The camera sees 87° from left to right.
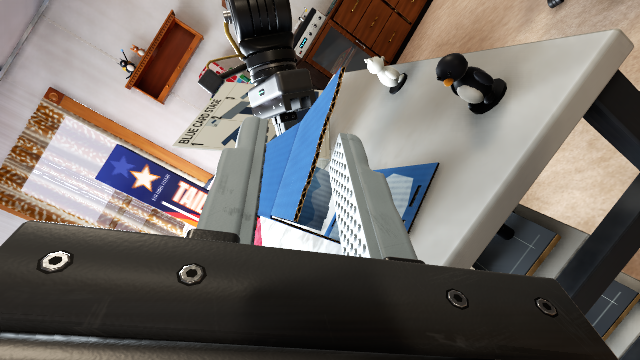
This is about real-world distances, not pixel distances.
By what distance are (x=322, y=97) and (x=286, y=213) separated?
7.8cm

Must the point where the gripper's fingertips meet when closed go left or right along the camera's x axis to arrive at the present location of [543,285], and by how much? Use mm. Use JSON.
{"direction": "right", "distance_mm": 59}

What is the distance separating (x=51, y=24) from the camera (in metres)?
2.767

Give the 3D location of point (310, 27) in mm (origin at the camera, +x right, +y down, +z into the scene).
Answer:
(-82, -1316, 2899)

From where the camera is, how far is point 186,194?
2383 mm

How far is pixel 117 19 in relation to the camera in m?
2.887

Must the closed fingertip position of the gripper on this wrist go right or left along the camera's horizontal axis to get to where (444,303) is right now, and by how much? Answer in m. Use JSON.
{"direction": "right", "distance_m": 0.033}

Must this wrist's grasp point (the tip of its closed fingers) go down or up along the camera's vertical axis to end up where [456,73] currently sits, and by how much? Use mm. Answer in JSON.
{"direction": "up", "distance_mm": 80}

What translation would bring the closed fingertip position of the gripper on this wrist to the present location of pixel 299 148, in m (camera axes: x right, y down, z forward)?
(-0.006, -0.007, 0.092)

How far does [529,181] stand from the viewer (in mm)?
261

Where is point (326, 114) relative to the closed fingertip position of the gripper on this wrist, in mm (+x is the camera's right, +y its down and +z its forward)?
(12, -19, 27)

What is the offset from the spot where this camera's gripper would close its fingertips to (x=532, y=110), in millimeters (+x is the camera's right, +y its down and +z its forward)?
(181, -40, 120)

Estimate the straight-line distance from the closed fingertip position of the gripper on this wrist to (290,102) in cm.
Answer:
27.0

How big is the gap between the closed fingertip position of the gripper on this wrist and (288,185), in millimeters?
86

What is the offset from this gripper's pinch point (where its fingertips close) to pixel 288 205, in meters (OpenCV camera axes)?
(-0.010, 0.031, 0.051)

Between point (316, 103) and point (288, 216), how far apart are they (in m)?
0.089

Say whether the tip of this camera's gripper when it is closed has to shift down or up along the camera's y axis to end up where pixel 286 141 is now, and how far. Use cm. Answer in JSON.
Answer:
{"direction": "up", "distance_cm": 2.2}

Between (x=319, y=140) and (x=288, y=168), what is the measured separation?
0.321 ft

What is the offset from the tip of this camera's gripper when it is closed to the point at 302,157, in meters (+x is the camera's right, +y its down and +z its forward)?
(-0.002, 0.002, 0.061)

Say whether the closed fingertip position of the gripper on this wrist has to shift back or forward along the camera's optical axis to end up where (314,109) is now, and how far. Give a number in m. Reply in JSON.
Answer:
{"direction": "forward", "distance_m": 0.083}
